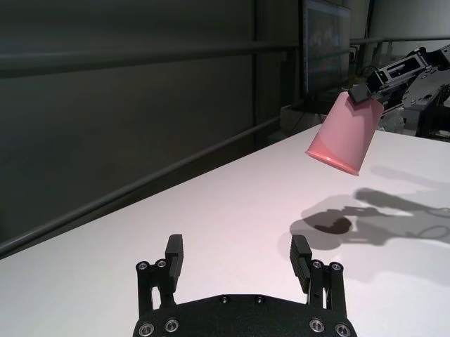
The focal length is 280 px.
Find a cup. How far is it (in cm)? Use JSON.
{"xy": [344, 133], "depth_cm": 30.3}
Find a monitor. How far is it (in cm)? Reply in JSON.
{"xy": [326, 43], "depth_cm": 114.9}
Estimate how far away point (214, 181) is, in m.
0.532
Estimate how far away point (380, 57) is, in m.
2.985
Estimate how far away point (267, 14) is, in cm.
140.2
